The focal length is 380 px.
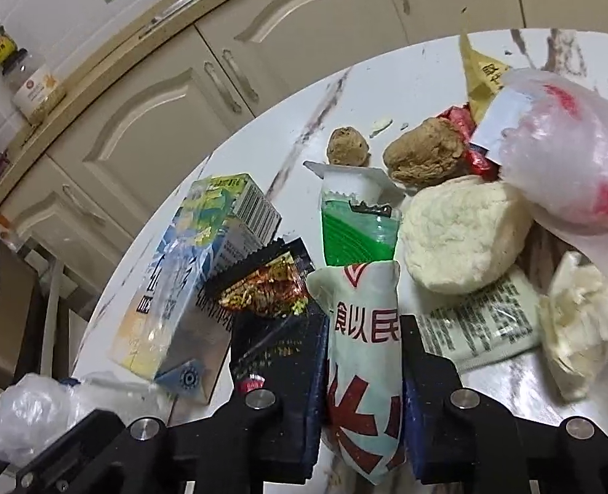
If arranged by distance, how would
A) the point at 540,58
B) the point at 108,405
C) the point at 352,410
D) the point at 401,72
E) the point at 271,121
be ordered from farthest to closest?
the point at 271,121
the point at 401,72
the point at 540,58
the point at 108,405
the point at 352,410

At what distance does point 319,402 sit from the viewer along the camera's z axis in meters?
0.086

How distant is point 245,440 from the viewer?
0.067 metres

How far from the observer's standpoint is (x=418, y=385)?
0.082 metres

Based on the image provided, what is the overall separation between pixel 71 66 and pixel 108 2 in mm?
252

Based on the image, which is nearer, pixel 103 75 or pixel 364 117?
pixel 364 117

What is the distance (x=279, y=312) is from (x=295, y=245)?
1.40 inches

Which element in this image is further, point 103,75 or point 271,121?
point 103,75

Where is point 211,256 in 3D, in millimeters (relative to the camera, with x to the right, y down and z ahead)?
(-46, 5, 185)

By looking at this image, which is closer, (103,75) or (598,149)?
(598,149)

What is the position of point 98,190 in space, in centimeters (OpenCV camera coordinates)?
(-50.3, -13.0, 82.1)

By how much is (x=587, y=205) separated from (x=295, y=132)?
234 mm

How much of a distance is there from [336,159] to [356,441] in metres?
0.168

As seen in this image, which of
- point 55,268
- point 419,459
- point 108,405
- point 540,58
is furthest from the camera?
point 55,268

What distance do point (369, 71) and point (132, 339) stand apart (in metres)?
0.275

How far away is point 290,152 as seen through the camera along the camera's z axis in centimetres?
27.5

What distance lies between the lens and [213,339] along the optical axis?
7.24 inches

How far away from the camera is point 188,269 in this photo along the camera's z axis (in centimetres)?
18.6

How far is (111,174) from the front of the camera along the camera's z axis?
2.662 feet

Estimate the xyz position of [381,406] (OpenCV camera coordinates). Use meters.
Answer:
(0.018, 0.039, 0.086)

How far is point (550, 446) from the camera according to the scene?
0.059 meters

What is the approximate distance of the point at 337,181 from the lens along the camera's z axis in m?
0.196

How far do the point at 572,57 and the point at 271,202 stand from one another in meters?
0.242
